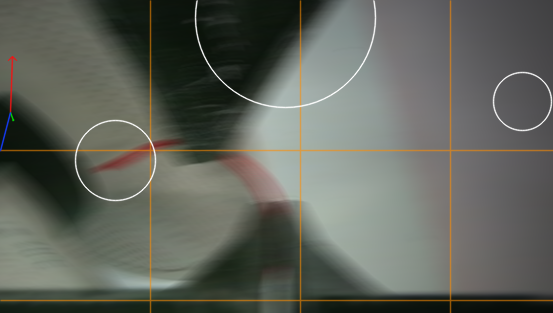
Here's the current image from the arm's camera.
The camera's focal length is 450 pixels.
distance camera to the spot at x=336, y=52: 553 millimeters.
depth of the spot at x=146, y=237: 193 millimeters.
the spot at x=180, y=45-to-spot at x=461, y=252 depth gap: 469 millimeters.
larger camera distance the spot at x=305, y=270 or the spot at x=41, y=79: The spot at x=41, y=79.
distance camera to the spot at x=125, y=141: 163 millimeters.
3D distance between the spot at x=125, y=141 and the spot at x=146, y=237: 50 millimeters.
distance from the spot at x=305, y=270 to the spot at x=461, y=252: 543 millimeters.
